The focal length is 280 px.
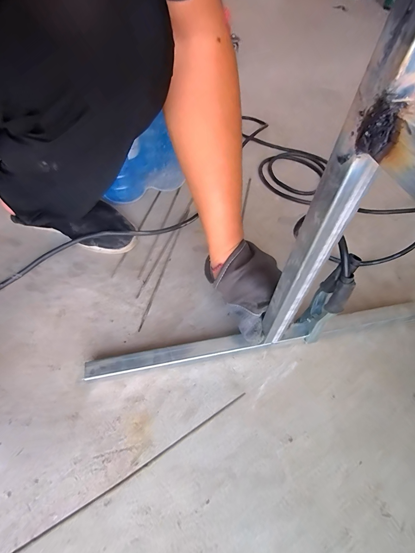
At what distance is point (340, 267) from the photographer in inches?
12.77

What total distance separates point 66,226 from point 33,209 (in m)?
0.056

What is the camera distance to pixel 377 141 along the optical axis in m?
0.152

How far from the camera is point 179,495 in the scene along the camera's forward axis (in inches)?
12.58

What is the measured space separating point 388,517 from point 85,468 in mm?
359

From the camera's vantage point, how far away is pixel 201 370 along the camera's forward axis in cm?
40.4

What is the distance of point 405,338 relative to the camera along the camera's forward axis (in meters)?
0.451

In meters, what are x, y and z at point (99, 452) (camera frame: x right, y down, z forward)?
(-0.134, 0.218, 0.341)

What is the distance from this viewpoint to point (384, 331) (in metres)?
0.456

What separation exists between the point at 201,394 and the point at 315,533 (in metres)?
0.193

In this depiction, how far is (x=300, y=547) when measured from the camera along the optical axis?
301mm

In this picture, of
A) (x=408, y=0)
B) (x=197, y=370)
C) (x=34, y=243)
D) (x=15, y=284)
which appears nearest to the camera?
(x=408, y=0)

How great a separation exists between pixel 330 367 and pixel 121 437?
310mm

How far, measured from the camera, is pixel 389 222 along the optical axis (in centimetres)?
62.1

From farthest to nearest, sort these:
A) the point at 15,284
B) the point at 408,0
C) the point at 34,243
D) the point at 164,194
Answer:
the point at 164,194 → the point at 34,243 → the point at 15,284 → the point at 408,0

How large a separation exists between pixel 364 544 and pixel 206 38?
21.44 inches

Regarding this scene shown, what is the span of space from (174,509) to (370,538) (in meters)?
0.220

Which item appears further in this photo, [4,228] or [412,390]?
[4,228]

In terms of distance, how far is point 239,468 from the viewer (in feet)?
1.102

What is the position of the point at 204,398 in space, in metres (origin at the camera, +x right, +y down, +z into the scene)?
(-0.005, 0.169, 0.383)

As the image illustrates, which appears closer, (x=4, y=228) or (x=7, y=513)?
(x=7, y=513)

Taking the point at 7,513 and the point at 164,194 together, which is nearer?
the point at 7,513

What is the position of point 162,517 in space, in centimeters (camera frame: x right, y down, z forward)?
(-5.0, 26.9, 30.8)
